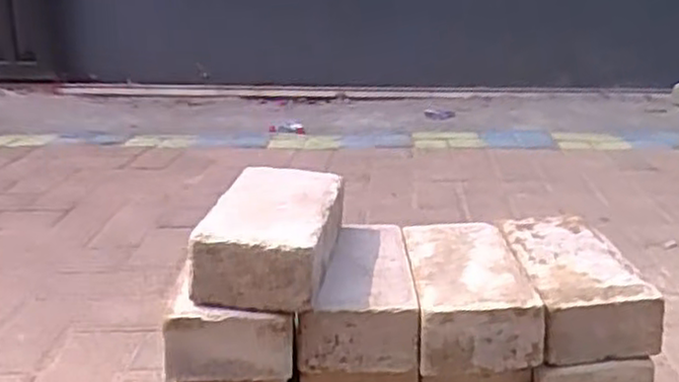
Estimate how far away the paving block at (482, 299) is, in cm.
70.1
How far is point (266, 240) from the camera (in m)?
0.65
